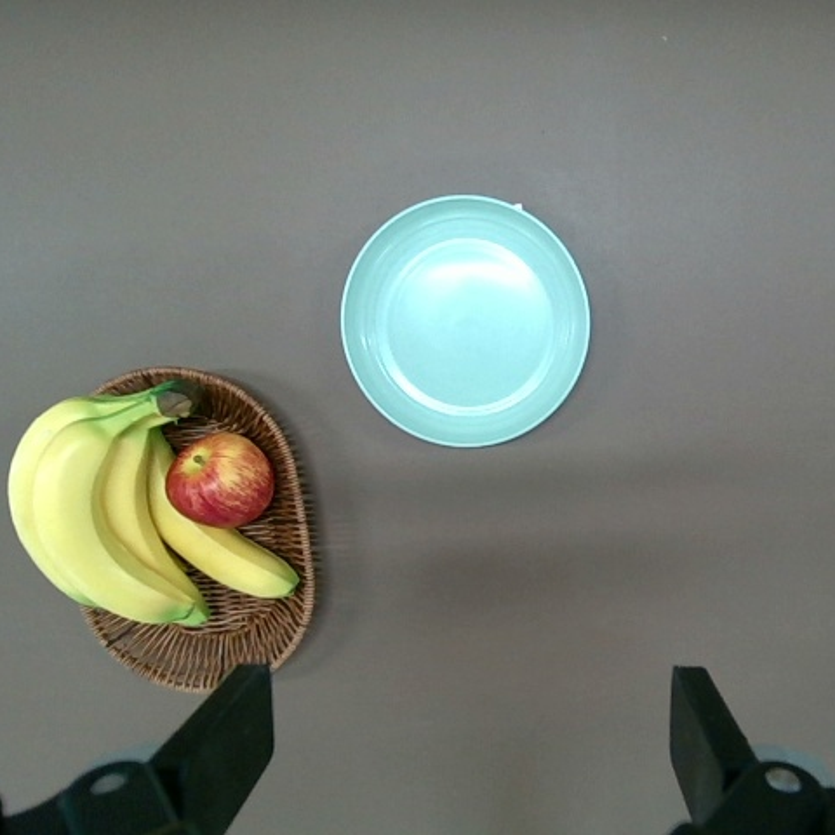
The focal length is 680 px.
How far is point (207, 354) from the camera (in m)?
0.566
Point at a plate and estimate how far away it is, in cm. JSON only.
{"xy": [463, 300], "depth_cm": 54.9}
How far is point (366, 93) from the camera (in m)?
0.533
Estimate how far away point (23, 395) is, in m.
0.576
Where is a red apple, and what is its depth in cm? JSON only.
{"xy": [220, 479], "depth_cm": 51.7}
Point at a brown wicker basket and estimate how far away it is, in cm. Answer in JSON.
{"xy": [251, 630], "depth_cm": 59.1}
